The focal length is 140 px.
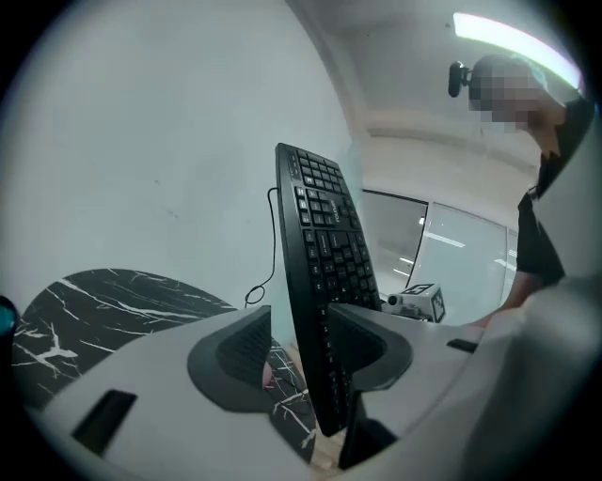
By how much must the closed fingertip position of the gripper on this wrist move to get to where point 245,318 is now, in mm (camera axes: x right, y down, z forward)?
(-42, -4, -32)

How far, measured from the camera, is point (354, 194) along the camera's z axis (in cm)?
174.6

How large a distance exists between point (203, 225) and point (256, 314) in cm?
67.9

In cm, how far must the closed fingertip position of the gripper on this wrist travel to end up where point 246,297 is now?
96.6

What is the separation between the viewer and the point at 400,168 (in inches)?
69.21

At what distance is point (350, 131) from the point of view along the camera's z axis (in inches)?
51.12

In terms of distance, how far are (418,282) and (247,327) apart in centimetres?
174.3

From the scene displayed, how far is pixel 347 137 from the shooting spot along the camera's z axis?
129.2cm

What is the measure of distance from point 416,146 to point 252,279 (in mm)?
2959

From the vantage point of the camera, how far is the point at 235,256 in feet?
2.566

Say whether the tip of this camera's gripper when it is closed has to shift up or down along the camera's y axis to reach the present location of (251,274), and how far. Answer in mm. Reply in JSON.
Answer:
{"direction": "down", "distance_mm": 190}

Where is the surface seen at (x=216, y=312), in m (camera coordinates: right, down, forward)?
(-0.364, 0.323, 0.527)

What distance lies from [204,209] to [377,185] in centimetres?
206.4

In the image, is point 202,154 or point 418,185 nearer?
point 202,154

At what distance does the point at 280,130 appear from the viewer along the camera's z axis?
2.386 feet

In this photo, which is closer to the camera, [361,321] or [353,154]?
[361,321]

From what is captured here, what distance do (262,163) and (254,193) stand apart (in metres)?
0.178

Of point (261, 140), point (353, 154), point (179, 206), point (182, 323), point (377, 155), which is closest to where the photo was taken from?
point (182, 323)

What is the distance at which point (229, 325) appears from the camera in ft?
0.223

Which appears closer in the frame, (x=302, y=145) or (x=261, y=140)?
(x=261, y=140)

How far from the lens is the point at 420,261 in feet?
4.084

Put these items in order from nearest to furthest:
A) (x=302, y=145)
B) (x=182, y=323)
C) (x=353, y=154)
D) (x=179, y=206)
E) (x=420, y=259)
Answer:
(x=182, y=323) < (x=179, y=206) < (x=302, y=145) < (x=420, y=259) < (x=353, y=154)

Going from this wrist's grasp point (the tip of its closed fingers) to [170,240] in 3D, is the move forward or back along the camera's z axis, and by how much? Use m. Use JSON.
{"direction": "forward", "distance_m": 0.384}

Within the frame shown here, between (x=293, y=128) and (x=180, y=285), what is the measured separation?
110.4 centimetres

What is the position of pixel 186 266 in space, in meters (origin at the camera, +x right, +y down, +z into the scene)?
(-0.549, 0.135, 0.575)

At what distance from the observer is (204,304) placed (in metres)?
0.523

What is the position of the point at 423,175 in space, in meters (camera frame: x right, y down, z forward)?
(1.781, -0.919, 1.572)
